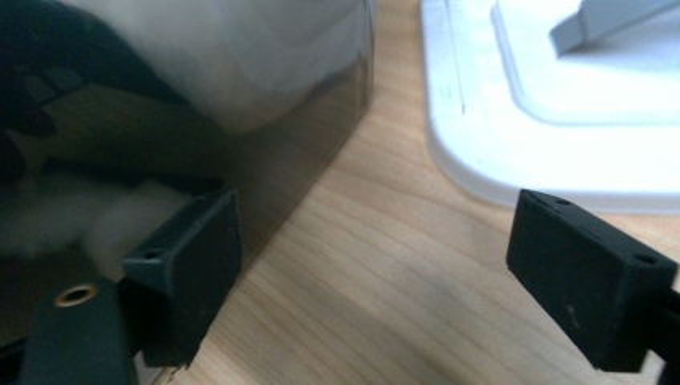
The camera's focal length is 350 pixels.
From where the picture was taken, the container at (289, 137) is about 12.8 centimetres away.
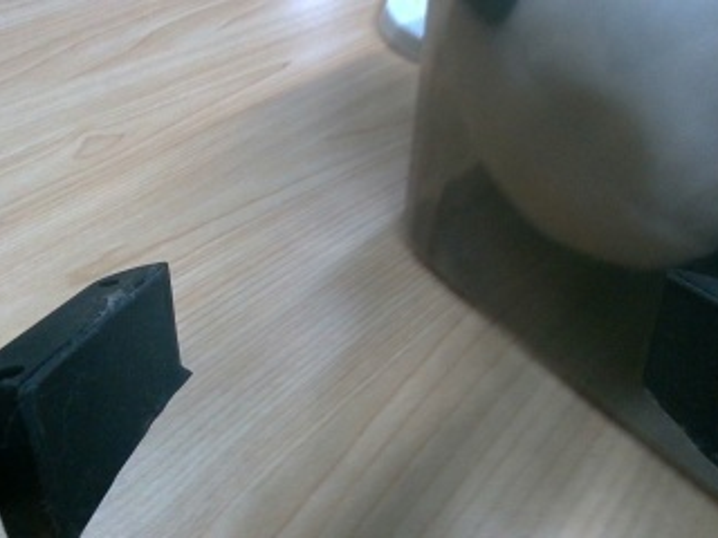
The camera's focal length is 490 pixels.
From where the picture was taken, the bin wall at (517, 303) is about 16.2 centimetres away.
